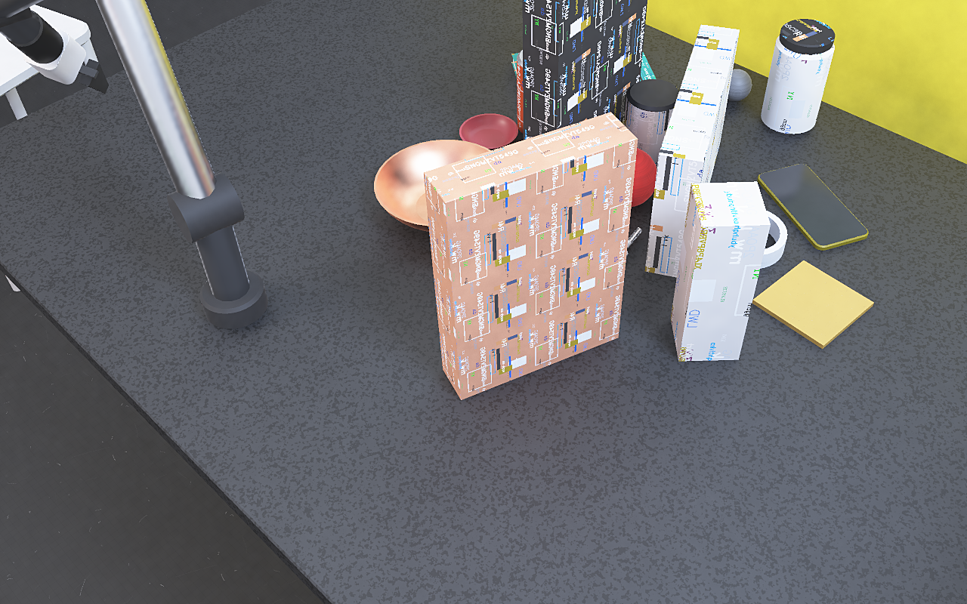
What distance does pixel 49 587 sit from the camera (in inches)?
66.69

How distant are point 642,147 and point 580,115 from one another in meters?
0.108

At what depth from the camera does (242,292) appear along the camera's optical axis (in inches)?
46.18

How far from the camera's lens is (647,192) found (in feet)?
4.199

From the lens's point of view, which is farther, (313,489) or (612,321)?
(612,321)

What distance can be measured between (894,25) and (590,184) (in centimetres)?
77.9

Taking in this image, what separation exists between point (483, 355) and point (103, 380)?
1239 millimetres

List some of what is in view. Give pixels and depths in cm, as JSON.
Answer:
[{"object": "ball", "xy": [739, 85], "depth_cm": 144.5}, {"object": "box", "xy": [718, 269], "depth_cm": 102.1}]

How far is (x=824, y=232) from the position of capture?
4.132ft

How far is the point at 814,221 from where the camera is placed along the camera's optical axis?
127.4cm

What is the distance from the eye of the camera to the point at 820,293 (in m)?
1.187

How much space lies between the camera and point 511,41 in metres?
1.619

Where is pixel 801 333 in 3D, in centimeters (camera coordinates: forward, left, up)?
(114.8, -37.3, -3.7)

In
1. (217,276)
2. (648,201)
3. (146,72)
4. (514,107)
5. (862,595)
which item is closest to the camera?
(862,595)

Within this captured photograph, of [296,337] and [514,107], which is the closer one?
[296,337]

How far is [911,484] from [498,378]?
44.6cm

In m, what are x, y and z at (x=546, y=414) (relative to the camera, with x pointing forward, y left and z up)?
(1.081, -0.070, -0.124)

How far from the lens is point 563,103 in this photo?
123.4cm
